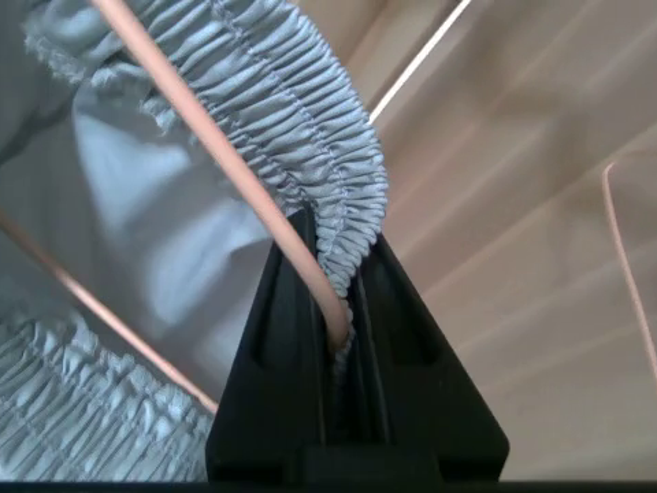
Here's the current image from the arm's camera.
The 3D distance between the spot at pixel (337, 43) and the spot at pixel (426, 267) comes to 394 mm.
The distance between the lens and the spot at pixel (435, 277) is 789 mm.
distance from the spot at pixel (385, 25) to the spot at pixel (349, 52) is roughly 67 mm
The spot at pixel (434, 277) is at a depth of 791 mm.
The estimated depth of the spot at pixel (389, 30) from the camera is 641 mm.
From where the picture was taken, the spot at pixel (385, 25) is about 635 mm away.
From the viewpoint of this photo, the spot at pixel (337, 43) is 678 mm away.
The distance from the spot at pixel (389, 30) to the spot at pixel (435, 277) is 401 mm.
